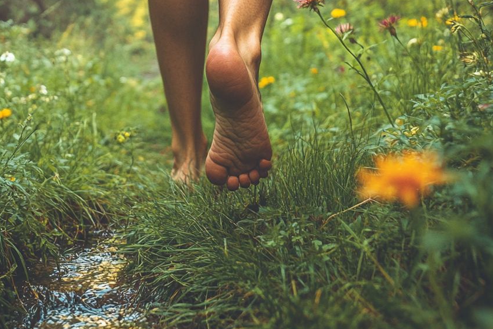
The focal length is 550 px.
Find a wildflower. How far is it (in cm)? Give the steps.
Position in the image: (401, 177)
Endpoints: (361, 184), (443, 170)
Size in the image = √((443 − 361)² + (184 − 170)²) = 83 px
True size ≈ 5.5 cm
Depth = focal length × true size / size in the image = 550 × 5.5 / 83 = 36.4 cm
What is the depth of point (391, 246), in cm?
46.8
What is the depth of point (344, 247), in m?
0.49
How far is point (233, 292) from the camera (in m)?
0.49
